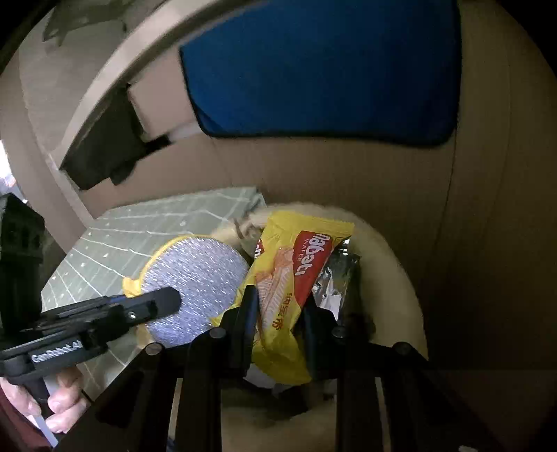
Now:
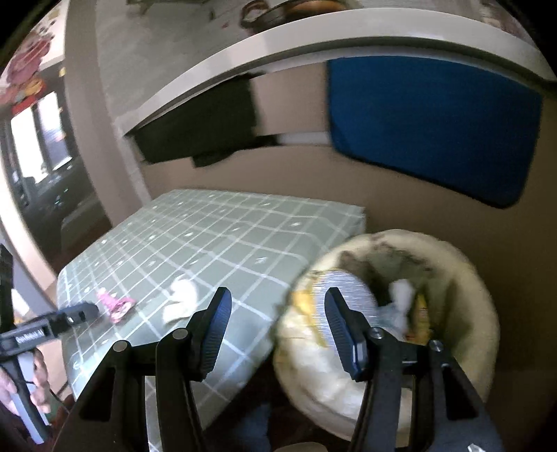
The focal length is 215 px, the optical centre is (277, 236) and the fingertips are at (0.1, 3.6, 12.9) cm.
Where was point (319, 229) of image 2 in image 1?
[202, 223]
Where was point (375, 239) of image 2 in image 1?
[241, 223]
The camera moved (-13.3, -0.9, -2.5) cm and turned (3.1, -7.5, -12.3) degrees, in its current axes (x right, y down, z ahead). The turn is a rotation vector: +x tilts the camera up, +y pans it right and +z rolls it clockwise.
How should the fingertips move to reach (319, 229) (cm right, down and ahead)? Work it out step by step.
Same point in image 1: (202, 223)
Lens distortion: small
Corrected for the turn = (202, 223) rotated by (-3.1, 7.5, 12.3) degrees = (235, 223)
Shift in x = 235 - 319 = -84 px
Pixels from centre = 235 - 277 = -42 px
Depth = (focal length * move right - pixels from centre * move ahead) / shift = (215 * (-13.3) - (-42) * (-2.5)) / (-84) = (-2859.5 - 105) / (-84) = -2964.5 / (-84) = 35.3 cm
Right of the camera = (x - centre x) * depth / focal length = (319 - 277) * 35.3 / 215 = 6.9 cm
Down from the camera = (y - centre y) * depth / focal length = (229 - 236) * 35.3 / 215 = -1.1 cm
From the fingertips = (right, down, depth) - fingertips = (6.9, -1.1, 35.3) - (0.1, 3.6, 12.9) = (6.8, -4.7, 22.4) cm
Between the fingers? no
